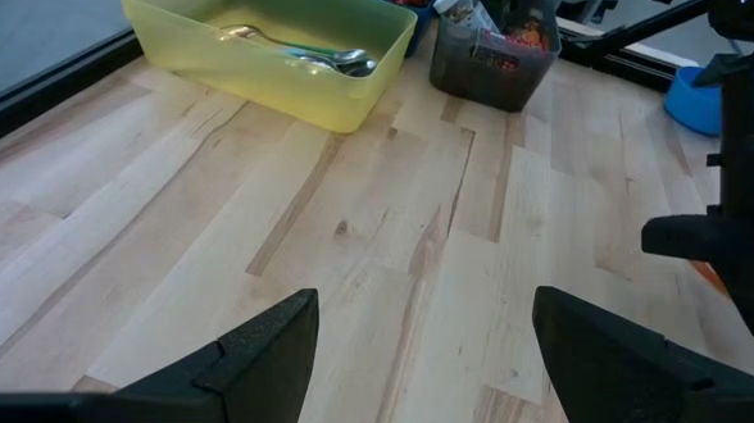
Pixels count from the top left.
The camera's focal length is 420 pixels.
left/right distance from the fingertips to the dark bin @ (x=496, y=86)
Right by 11.2 centimetres
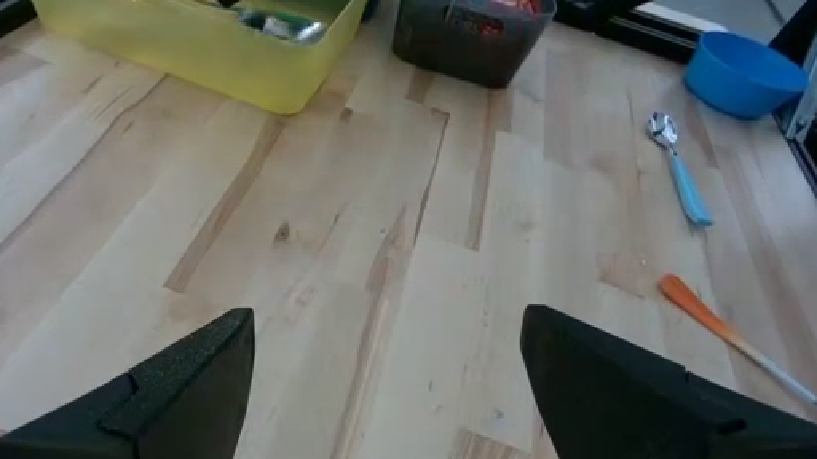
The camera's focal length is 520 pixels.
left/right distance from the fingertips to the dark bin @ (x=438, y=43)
Right by 7.6 centimetres
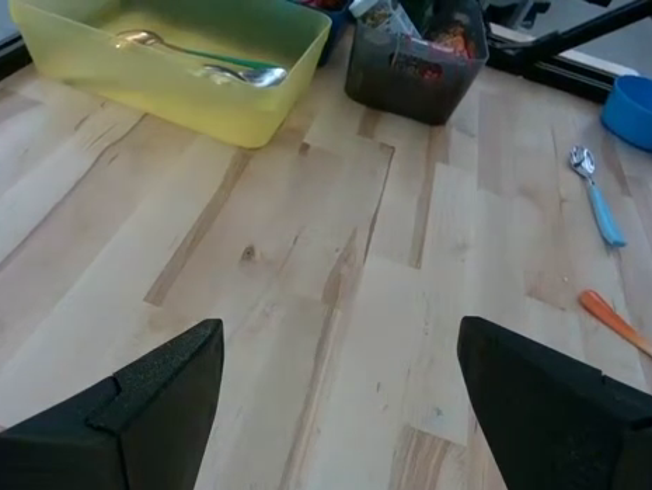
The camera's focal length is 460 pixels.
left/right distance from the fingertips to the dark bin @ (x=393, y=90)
Right by 8.5 centimetres
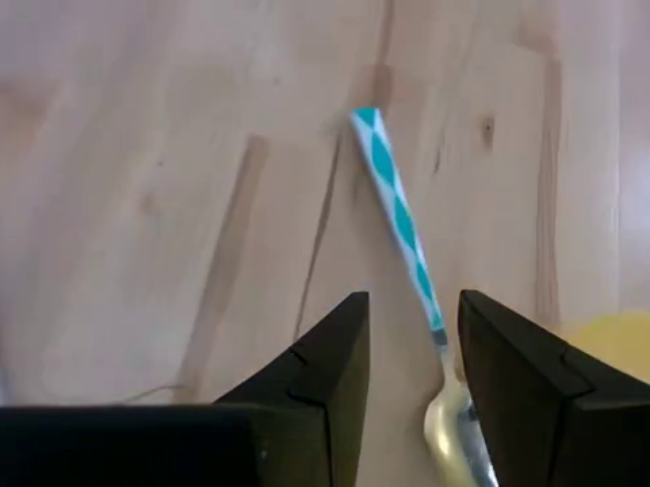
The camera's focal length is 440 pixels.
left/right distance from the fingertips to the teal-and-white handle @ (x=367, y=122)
Left by 1.9 centimetres
